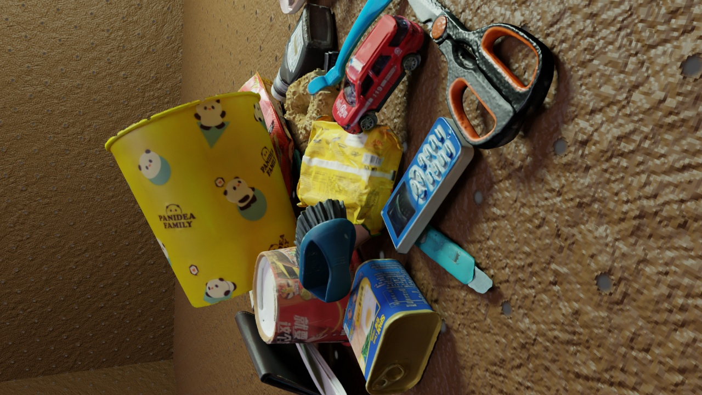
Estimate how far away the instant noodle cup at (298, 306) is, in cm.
61.7
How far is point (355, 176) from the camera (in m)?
0.51
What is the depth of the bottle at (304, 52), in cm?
73.5
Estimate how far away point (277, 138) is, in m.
0.81
